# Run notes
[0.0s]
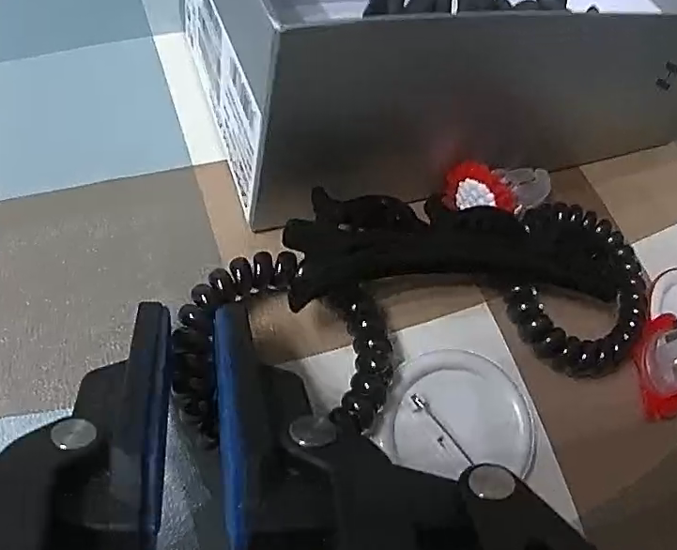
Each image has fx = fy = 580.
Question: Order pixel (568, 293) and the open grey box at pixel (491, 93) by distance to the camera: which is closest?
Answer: open grey box at pixel (491, 93)

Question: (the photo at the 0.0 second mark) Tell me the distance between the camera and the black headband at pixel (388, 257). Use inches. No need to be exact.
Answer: 5

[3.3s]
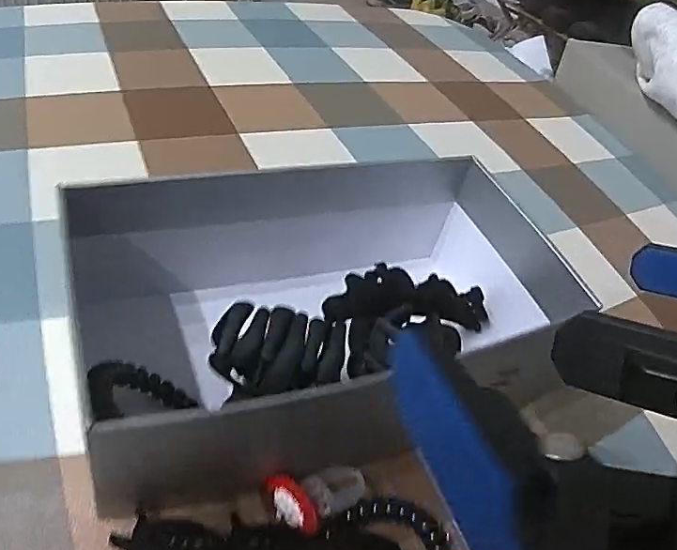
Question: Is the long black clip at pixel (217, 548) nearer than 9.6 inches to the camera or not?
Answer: Yes.

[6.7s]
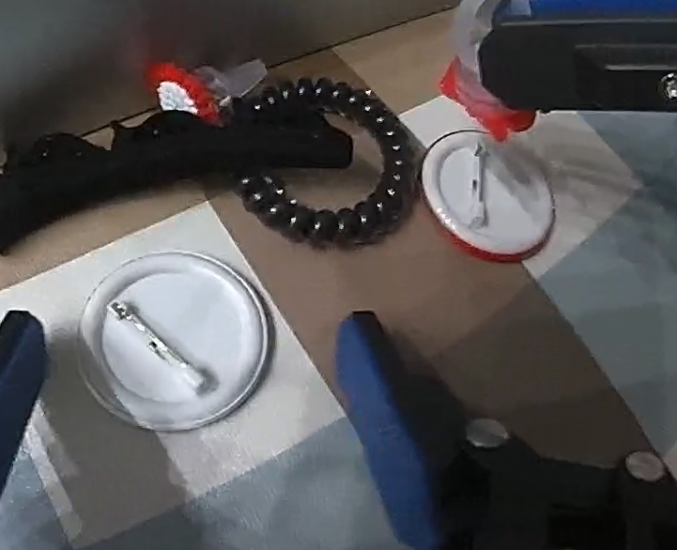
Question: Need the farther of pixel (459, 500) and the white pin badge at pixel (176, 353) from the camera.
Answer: white pin badge at pixel (176, 353)

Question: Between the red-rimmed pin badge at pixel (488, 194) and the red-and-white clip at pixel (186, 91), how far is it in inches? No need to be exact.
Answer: 3

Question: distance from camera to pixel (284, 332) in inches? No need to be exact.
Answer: 5

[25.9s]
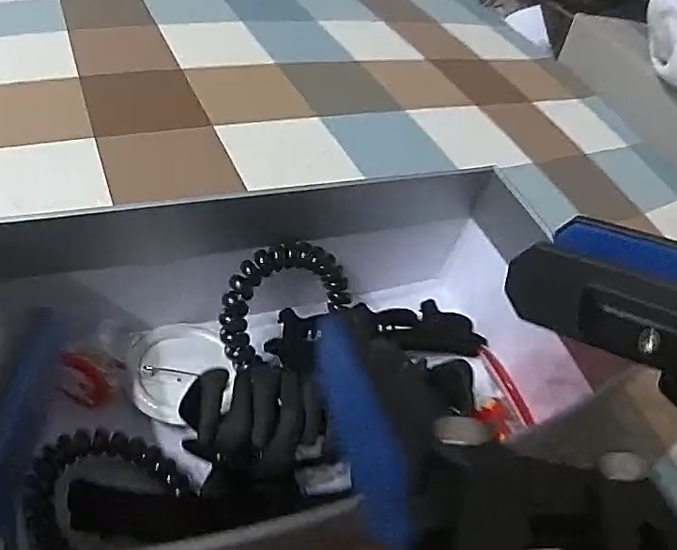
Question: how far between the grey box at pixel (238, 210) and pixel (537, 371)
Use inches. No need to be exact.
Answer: 5

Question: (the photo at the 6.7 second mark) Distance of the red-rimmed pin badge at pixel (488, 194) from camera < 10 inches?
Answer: Yes.

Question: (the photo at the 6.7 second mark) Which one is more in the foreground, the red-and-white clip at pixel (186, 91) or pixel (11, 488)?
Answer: pixel (11, 488)

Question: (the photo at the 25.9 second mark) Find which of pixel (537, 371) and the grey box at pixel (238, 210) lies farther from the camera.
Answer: pixel (537, 371)

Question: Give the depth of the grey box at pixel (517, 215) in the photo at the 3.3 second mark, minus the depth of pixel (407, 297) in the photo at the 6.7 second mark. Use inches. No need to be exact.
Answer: 4

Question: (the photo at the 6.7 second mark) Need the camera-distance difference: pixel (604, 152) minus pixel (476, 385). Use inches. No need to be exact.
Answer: 2

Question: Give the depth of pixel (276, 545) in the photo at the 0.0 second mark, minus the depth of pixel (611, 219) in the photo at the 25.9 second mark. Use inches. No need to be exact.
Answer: -10

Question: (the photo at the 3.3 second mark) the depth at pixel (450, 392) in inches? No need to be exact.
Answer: 4

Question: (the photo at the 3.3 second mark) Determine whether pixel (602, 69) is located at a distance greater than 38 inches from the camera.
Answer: No.

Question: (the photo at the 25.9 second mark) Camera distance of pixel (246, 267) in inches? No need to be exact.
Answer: 7

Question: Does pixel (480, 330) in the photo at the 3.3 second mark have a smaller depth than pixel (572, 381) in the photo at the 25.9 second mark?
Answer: No.

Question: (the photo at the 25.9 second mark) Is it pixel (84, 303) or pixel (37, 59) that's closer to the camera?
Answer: pixel (84, 303)

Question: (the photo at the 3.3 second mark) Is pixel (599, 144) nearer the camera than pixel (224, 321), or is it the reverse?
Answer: pixel (224, 321)

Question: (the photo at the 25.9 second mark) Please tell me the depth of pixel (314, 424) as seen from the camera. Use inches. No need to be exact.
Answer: 6

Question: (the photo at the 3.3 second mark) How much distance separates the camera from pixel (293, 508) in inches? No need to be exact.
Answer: 7

